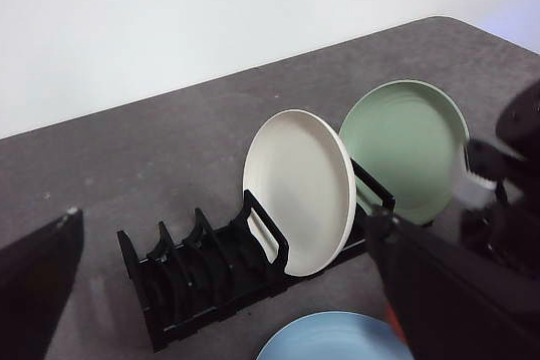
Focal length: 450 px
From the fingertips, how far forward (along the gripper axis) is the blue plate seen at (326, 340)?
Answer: 10.6 in.
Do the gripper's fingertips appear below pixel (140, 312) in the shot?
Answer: No.
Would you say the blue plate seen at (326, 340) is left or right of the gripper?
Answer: Right.
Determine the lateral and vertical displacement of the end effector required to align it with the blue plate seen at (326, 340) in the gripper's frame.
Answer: Right 4.3 in / down 12.4 in.
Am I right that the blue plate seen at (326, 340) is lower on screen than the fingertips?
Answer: Yes.
